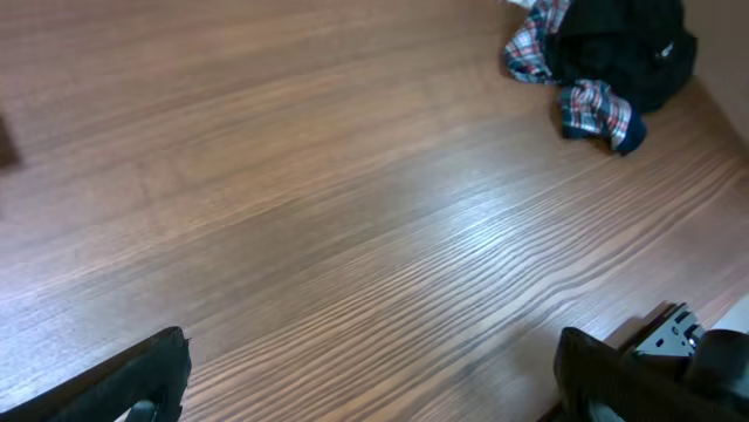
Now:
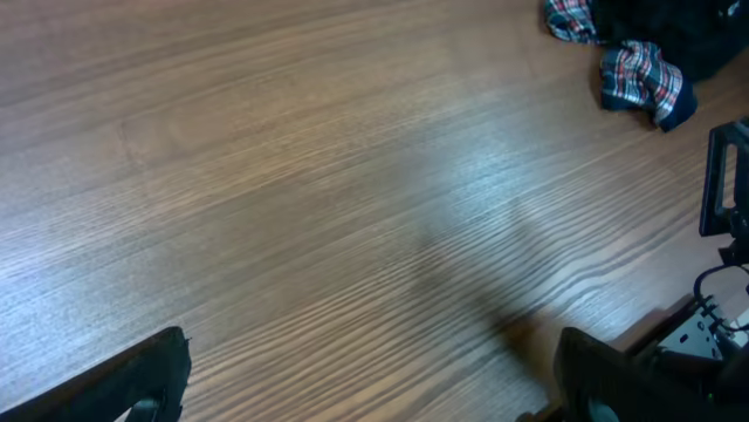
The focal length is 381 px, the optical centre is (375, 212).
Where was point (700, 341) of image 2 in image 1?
[676, 345]
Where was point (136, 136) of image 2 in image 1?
[151, 173]
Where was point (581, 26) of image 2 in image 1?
[537, 69]
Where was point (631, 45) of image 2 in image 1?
[582, 83]
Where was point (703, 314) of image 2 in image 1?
[678, 320]
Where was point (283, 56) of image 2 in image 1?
[278, 103]
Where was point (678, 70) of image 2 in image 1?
[626, 103]
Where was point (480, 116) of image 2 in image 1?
[453, 148]
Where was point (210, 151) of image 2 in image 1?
[215, 184]
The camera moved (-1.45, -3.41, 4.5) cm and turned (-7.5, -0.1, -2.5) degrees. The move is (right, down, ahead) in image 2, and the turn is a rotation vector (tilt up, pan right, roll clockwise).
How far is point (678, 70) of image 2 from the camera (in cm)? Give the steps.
Same point in image 1: (626, 103)
Lens distortion: small
Without the rotation = (626, 103) rotated by (7.5, 0.1, 2.5) degrees = (644, 58)
Disparity in x = 644 - 678 = -34 px
Pixels from centre = 644 - 375 = 269 px
Depth = (focal length * move right - pixels from centre * move ahead) / disparity = (381 * (-1.45) - 269 * 4.5) / (-34) = (-552.45 - 1210.5) / (-34) = -1762.95 / (-34) = 51.9 cm
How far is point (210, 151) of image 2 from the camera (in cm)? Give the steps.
Same point in image 1: (215, 184)
Lens distortion: small
Without the rotation = (215, 184) rotated by (7.5, 0.1, 2.5) degrees = (215, 126)
Disparity in y = 126 - 151 = -25 px
Pixels from centre = 126 - 212 = -86 px
Depth = (focal length * move down - pixels from centre * move ahead) / disparity = (381 * (-3.41) - (-86) * 4.5) / (-25) = (-1299.21 - (-387)) / (-25) = -912.21 / (-25) = 36.5 cm
